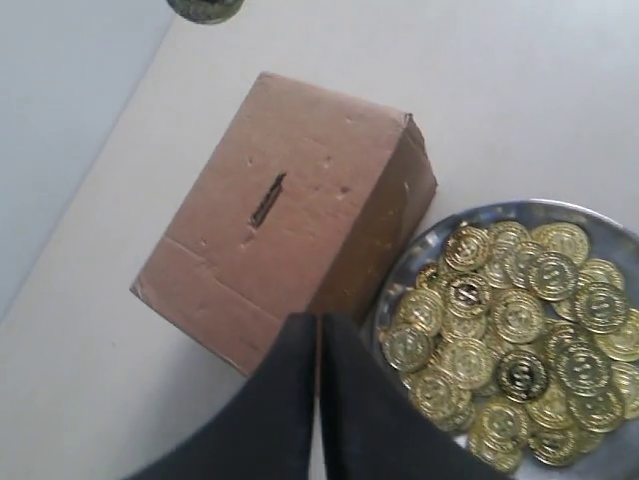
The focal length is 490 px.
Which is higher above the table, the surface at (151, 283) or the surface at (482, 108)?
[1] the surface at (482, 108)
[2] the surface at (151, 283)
2
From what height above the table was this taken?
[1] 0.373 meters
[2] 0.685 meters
1
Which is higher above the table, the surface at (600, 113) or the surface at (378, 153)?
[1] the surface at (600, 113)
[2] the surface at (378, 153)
2
